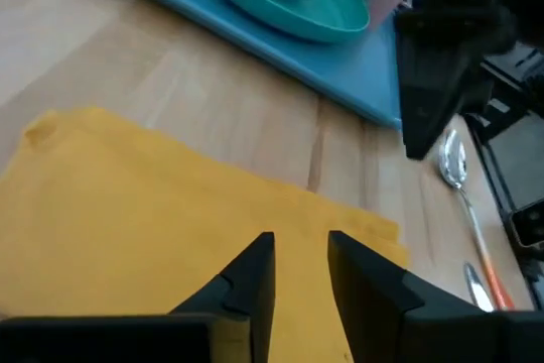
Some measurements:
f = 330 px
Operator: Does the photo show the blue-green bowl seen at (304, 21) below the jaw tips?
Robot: No.
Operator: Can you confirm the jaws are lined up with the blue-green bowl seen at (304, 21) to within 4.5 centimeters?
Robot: No.
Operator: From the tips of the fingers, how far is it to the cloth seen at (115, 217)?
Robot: Looks like 10.4 centimeters.
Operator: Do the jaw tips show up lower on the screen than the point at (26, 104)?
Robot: Yes.
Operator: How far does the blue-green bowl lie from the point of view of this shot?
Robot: Close to 33.3 centimeters.
